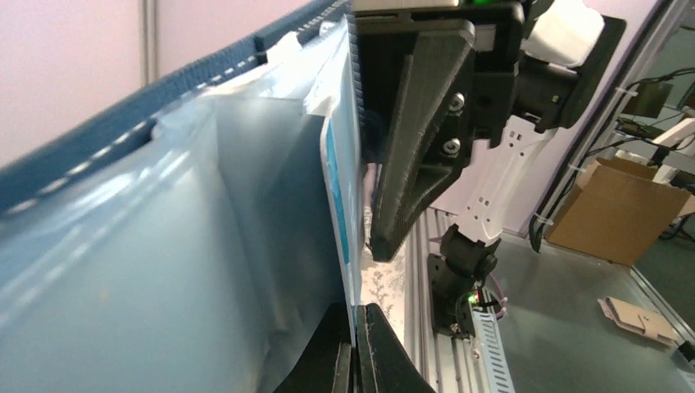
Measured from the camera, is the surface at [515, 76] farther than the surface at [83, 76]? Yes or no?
no

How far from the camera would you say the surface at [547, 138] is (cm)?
46.1 cm

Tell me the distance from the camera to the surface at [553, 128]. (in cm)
44.3 cm

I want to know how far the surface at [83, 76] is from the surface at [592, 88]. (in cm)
85.0 cm

